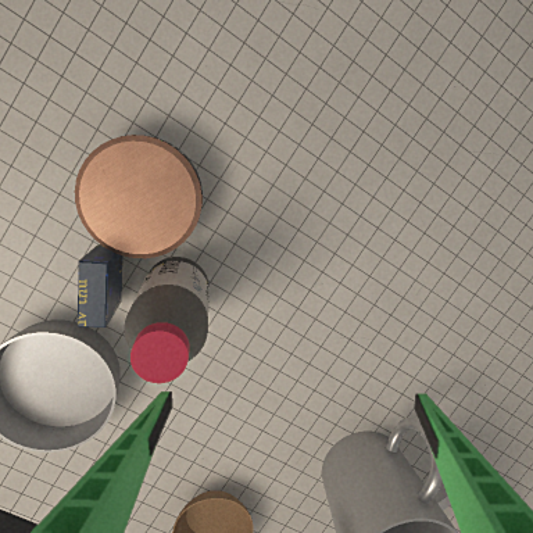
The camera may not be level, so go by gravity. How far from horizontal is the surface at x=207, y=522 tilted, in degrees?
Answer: 0
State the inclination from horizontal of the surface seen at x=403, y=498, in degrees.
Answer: 87
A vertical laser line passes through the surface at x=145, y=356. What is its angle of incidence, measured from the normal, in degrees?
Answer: 0
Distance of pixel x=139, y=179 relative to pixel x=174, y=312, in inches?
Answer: 4.1
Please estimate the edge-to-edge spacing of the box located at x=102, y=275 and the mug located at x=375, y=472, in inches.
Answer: 8.8
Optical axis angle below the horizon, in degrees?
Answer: 75
